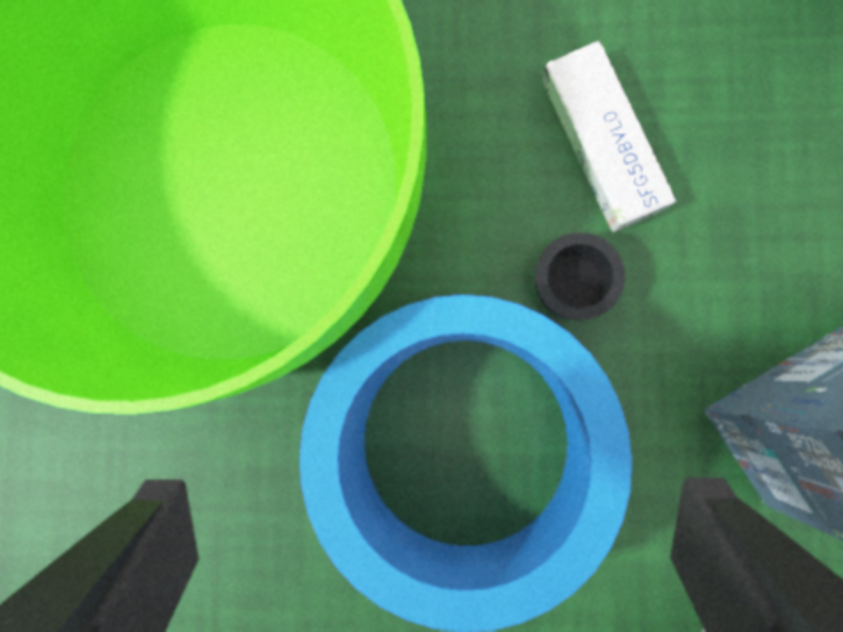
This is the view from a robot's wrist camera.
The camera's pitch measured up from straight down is 7°.
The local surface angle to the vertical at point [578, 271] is 90°.
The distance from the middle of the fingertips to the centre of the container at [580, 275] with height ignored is 7.4 centimeters.
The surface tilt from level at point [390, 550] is 90°.
